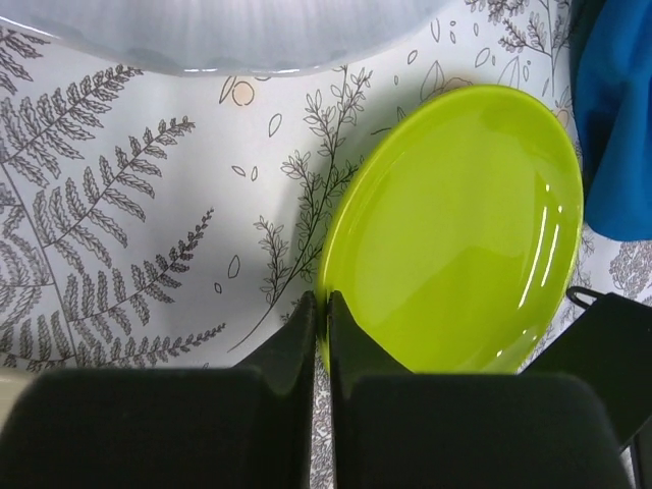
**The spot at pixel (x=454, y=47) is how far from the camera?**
Depth: 0.159 m.

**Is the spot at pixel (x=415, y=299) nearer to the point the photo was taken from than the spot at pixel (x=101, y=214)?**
Nope.

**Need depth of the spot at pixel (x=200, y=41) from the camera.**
0.085 m from the camera.

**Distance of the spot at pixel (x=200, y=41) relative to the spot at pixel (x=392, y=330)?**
0.133 m or so.

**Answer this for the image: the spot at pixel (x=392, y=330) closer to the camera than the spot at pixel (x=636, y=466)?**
Yep.

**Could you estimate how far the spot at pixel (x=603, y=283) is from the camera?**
That's 0.263 m.

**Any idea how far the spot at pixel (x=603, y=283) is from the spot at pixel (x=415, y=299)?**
They're about 0.167 m apart.

